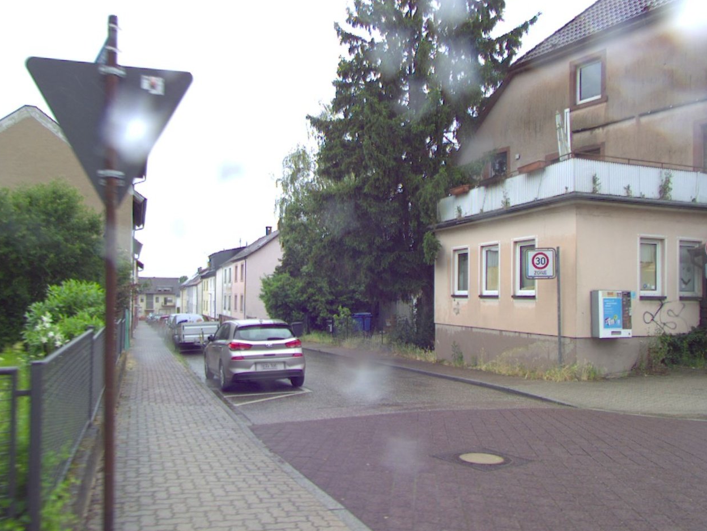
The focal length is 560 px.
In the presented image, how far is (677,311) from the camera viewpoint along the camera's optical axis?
14.4m

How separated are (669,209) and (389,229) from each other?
8.65 m

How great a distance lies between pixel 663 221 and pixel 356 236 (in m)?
9.21

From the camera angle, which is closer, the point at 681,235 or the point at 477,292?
the point at 681,235

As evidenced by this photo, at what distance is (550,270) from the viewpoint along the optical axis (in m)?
13.4

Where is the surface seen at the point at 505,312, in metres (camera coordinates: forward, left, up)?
(15.51, -4.00, -1.20)

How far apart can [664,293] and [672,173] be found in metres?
2.82

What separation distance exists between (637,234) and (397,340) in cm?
938

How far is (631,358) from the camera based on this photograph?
1377 centimetres

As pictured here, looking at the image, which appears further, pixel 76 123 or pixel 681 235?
pixel 681 235

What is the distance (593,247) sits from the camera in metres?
13.3

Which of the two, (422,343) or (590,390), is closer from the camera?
(590,390)

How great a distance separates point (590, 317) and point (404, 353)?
8.26 m

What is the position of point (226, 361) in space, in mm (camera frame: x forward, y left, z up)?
(11171, 2572, -1880)

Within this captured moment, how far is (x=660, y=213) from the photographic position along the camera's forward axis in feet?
46.9

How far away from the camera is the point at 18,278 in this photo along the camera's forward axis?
50.8 ft

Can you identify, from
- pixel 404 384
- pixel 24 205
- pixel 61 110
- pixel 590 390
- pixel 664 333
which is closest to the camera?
pixel 61 110

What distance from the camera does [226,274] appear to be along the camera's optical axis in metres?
63.9

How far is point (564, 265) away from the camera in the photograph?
13506 mm

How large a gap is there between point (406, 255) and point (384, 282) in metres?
1.18

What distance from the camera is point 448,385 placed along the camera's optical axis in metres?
12.5

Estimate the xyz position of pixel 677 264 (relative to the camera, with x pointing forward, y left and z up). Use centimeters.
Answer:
(1456, -779, 1)

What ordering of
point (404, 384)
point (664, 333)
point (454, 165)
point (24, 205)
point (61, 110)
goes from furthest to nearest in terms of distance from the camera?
1. point (454, 165)
2. point (24, 205)
3. point (664, 333)
4. point (404, 384)
5. point (61, 110)
